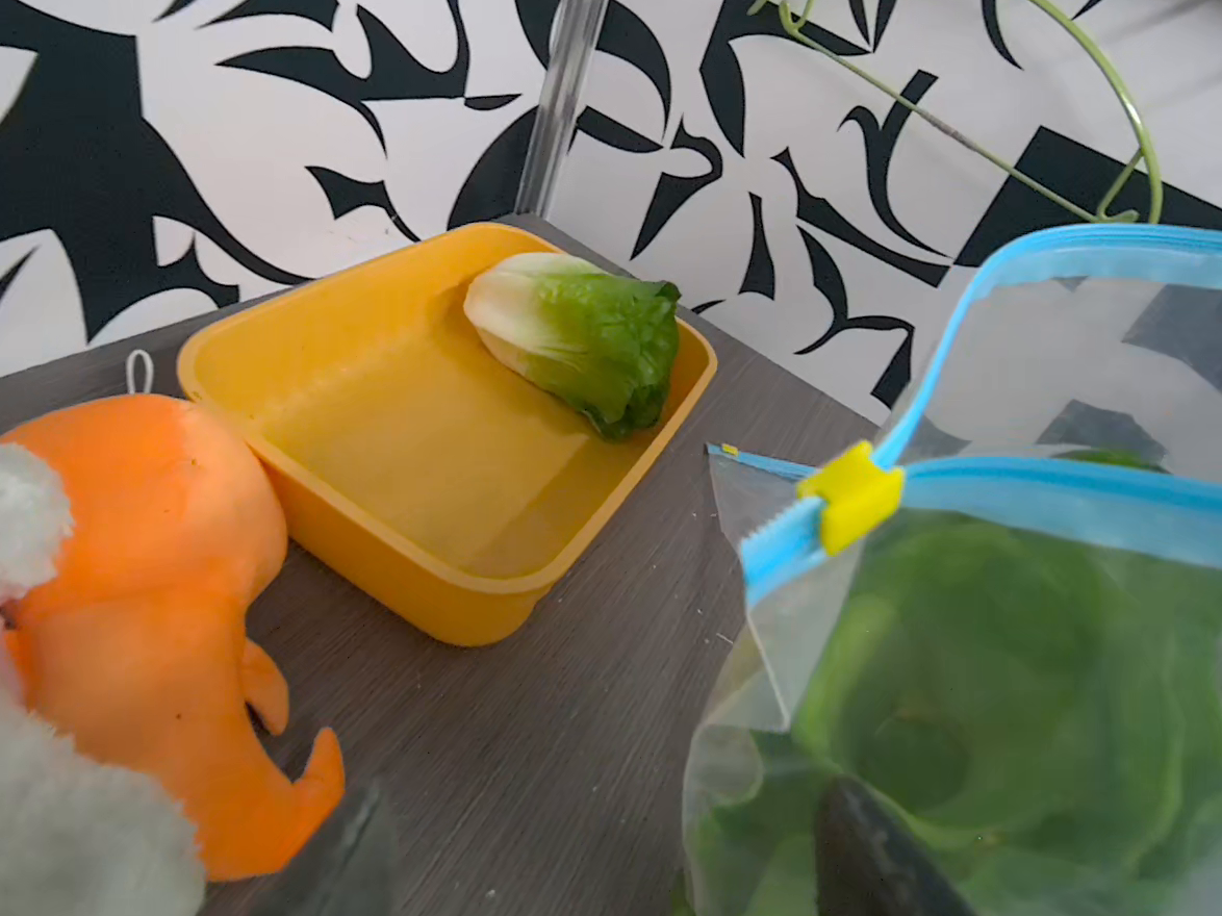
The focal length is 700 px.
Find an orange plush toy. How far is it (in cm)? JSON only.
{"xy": [148, 671], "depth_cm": 25.5}
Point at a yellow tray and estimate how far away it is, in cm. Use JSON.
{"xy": [446, 481], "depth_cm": 46.6}
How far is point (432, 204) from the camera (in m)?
0.72
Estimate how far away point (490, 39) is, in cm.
68.8
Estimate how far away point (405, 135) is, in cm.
64.1
